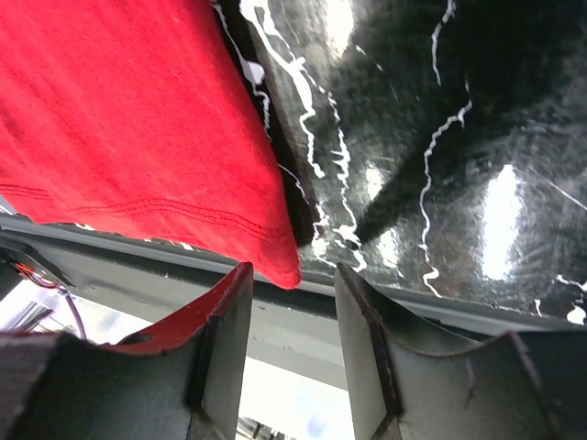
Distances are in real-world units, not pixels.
distance from the spot at pixel (410, 42) to the spot at pixel (338, 15) = 0.7 inches.
depth to the spot at pixel (338, 15) = 3.3 inches.
camera depth of the spot at pixel (484, 71) = 3.1 inches.
more distant of the spot at pixel (132, 282) / the spot at pixel (314, 85) = The spot at pixel (132, 282).
camera-to-spot at pixel (179, 128) distance = 5.0 inches.
less depth (the spot at pixel (410, 42) vs the spot at pixel (287, 88)) = The spot at pixel (410, 42).
Euclidean distance the spot at pixel (314, 85) to the spot at pixel (132, 282) = 11.3 inches.
